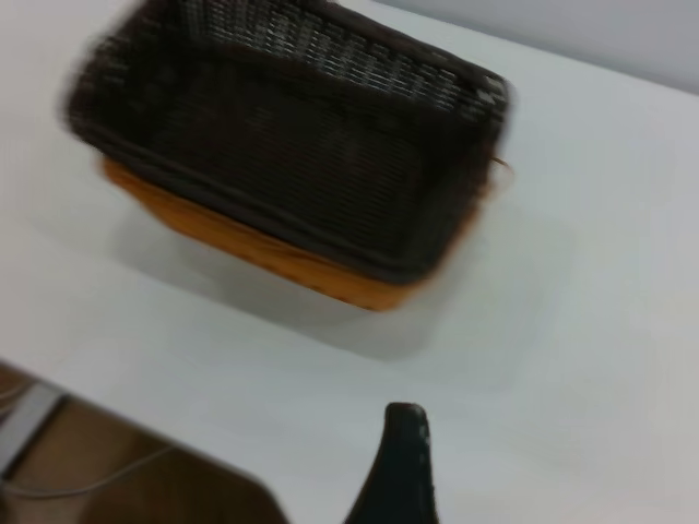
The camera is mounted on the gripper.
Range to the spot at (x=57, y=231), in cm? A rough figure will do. 65 cm
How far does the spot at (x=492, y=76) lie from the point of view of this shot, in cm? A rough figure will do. 58 cm
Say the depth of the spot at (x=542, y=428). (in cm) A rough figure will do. 55 cm
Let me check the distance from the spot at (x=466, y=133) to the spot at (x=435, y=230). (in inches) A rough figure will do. 6 in
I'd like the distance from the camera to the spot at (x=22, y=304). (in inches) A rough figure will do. 24 in
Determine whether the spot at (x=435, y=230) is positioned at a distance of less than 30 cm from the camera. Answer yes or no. no
